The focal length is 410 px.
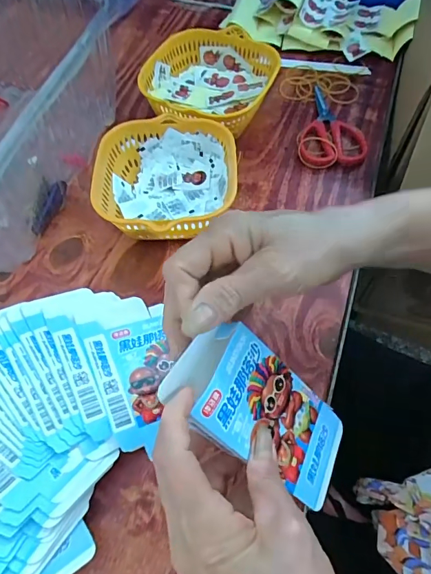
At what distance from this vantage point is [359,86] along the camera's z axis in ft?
1.801

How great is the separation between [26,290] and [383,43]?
1.851 ft

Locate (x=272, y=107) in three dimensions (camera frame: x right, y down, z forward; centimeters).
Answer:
(7.4, -23.3, 53.4)

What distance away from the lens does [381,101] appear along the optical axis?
0.532 m

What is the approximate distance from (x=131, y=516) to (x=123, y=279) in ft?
0.690

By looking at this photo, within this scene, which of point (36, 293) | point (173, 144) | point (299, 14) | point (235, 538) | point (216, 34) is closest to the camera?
point (235, 538)

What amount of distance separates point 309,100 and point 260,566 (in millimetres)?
524

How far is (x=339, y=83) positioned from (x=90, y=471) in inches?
21.34

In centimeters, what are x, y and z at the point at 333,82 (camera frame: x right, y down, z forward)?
(15.8, -27.4, 54.9)

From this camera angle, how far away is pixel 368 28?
574mm

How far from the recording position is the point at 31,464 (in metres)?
0.293

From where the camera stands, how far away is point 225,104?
0.483 m

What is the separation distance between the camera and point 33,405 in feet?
1.035

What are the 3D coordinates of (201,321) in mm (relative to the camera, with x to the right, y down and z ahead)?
(-8, 19, 223)

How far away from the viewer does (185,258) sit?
0.234 meters

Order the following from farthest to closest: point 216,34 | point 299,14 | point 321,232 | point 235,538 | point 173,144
point 299,14 > point 216,34 > point 173,144 > point 321,232 > point 235,538

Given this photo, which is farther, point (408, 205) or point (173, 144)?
point (173, 144)

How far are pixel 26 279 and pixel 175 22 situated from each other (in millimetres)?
482

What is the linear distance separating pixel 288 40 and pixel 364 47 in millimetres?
104

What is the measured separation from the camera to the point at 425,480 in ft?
1.037

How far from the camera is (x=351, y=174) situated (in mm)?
471

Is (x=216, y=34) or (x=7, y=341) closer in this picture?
(x=7, y=341)

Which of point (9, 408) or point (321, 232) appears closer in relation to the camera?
point (321, 232)
